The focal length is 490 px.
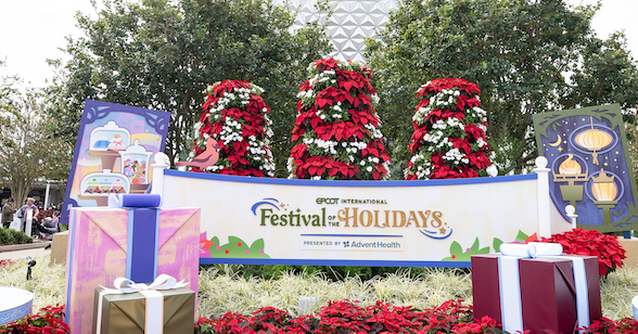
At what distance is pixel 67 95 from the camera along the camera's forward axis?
53.8 ft

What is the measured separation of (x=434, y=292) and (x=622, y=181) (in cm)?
562

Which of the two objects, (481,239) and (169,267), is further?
(481,239)

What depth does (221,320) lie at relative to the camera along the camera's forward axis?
203 inches

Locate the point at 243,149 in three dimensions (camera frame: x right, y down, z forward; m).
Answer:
(-1.35, -0.32, 9.00)

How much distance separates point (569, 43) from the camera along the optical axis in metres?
14.5

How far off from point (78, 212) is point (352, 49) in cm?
1820

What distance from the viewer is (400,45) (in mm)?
15743

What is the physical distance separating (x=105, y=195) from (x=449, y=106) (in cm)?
577

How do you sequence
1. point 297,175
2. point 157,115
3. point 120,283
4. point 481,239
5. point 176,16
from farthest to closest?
point 176,16
point 157,115
point 297,175
point 481,239
point 120,283

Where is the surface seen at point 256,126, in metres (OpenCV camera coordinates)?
(-1.14, -0.76, 9.21)

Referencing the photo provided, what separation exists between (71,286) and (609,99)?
49.5 ft

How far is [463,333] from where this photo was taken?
4549 mm

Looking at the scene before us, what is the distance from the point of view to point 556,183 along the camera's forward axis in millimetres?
9422

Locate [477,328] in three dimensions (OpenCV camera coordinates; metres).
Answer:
(1.56, 1.57, 4.63)

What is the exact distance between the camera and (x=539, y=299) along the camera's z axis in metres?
4.61

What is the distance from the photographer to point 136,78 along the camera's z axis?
15.8m

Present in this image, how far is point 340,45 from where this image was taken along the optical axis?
2177 centimetres

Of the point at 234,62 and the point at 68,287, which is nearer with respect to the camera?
the point at 68,287

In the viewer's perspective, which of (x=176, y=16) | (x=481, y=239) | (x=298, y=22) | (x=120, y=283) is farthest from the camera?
(x=298, y=22)

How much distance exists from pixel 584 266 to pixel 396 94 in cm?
1165

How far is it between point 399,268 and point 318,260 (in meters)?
1.23

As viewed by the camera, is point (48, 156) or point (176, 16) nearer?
point (176, 16)
